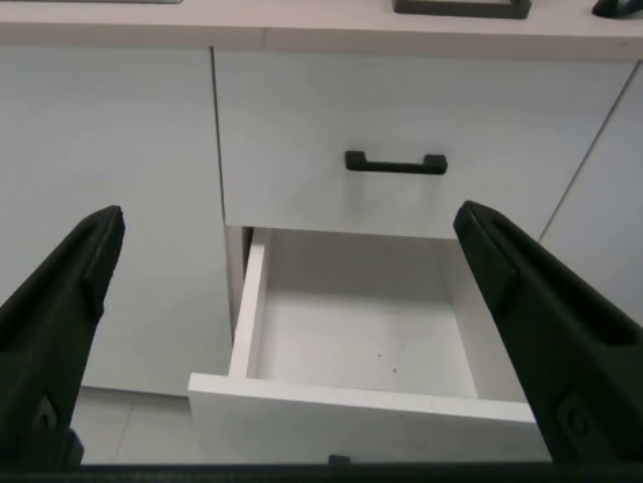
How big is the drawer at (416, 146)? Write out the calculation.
Physical size ≈ 36.2 cm
Edges: (221, 140), (585, 152)
Size in the image = sqrt((585 - 221)^2 + (152 - 140)^2) = 364 px
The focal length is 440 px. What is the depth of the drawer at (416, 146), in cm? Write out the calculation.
Depth = focal length * physical size / size in the image = 440 * 36.2 / 364 = 43.8 cm
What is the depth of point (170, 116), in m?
0.449
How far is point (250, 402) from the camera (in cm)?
36.5
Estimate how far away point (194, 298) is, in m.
0.628
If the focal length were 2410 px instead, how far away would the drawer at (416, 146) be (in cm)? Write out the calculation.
Depth = focal length * physical size / size in the image = 2410 * 36.2 / 364 = 239.7 cm
